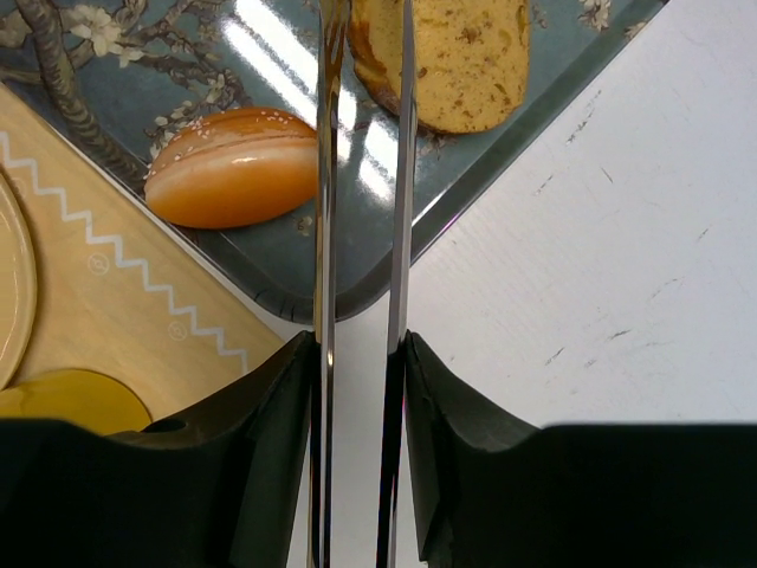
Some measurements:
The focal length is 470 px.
width across the bread at pixel (240,166) ... 7.0 cm
distant one of the bread at pixel (240,166), the floral tray at pixel (116,71) ... The floral tray
distance the bread at pixel (240,166) to the floral tray at pixel (116,71) ... 9.5 cm
